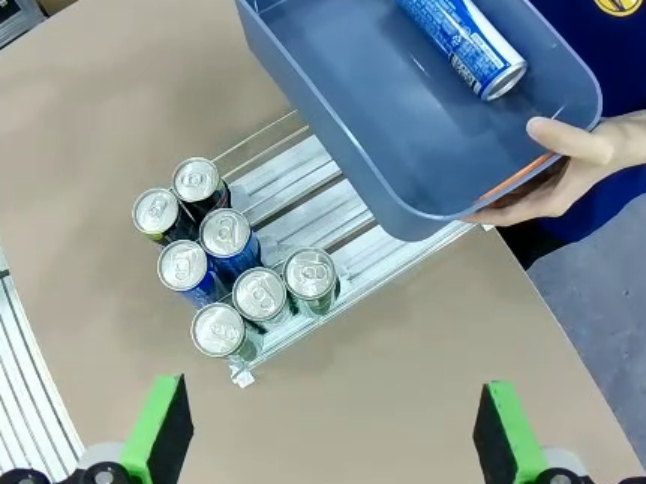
Give me the range from the camera to the spot at (393, 264). Roughly is fine. Use a full sentence. The spot at (393, 264) has a depth from the camera of 658 millimeters.
So how far is the spot at (393, 264) from the spot at (438, 138)? Roughly is fine. Use a full sentence. The distance separating the spot at (393, 264) and the spot at (438, 138) is roughly 241 millimeters.
Camera distance of the spot at (312, 6)? Roughly is fine. Use a full sentence. The z-distance from the camera to the spot at (312, 6) is 479 millimeters.
